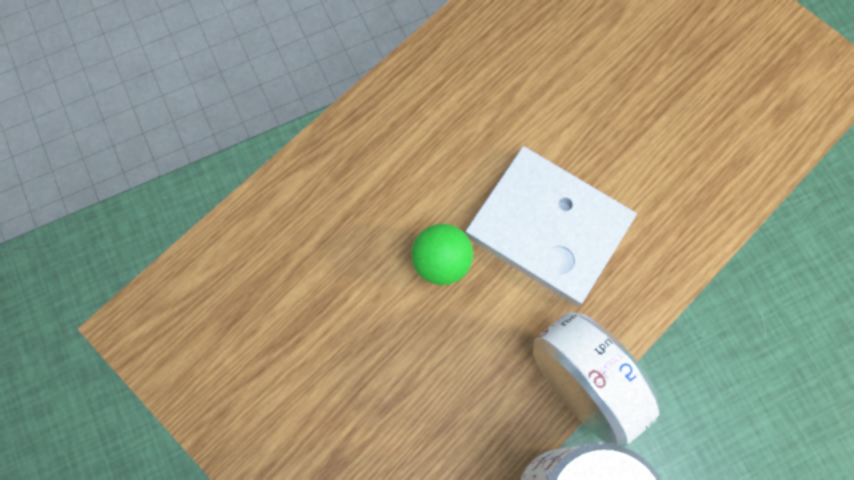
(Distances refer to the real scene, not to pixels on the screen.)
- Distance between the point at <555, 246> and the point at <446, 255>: 0.084 metres
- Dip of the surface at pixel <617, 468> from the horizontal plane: 0°
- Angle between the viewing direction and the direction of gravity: 17°
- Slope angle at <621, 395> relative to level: 21°
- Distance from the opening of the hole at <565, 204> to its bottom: 0.012 metres
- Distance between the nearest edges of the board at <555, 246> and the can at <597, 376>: 0.021 metres
